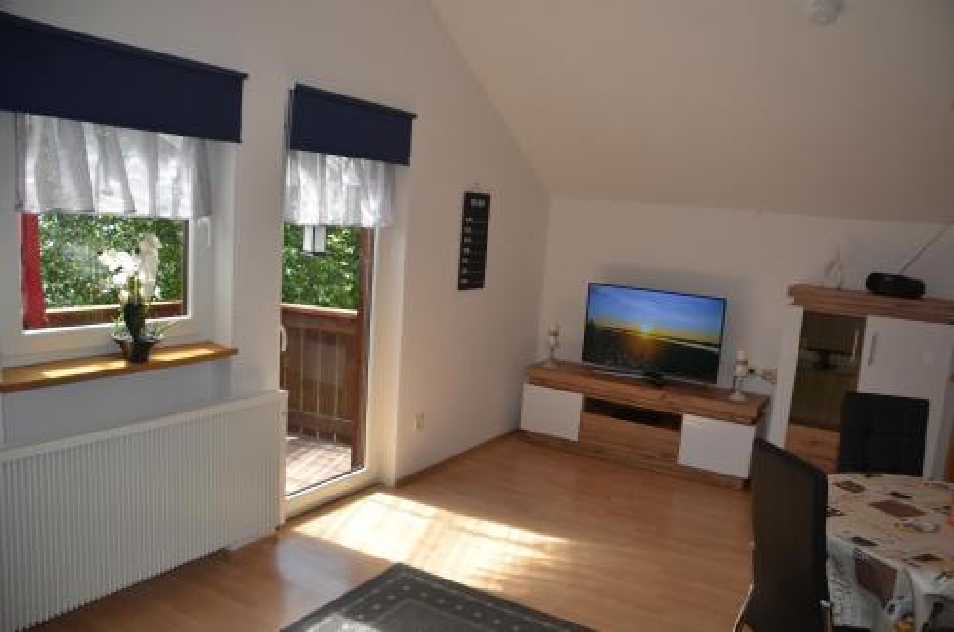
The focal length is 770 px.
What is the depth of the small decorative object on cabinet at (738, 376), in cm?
501.2
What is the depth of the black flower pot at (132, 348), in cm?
298.8
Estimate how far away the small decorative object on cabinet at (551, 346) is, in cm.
565.8
